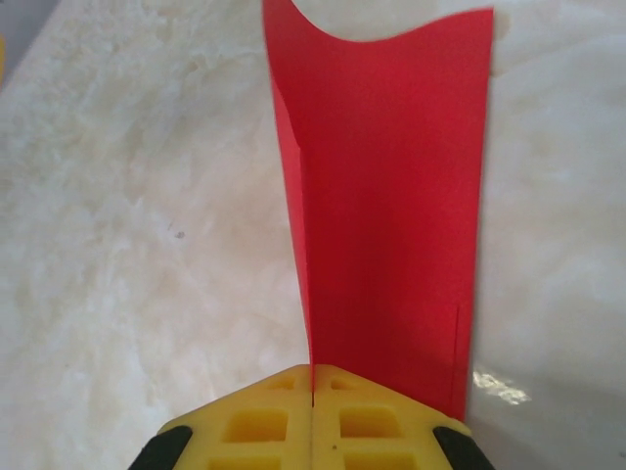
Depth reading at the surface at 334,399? ~7.2 cm
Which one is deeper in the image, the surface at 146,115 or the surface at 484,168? the surface at 146,115
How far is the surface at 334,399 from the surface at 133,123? ~21.7 cm
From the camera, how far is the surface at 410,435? ~6.1 cm
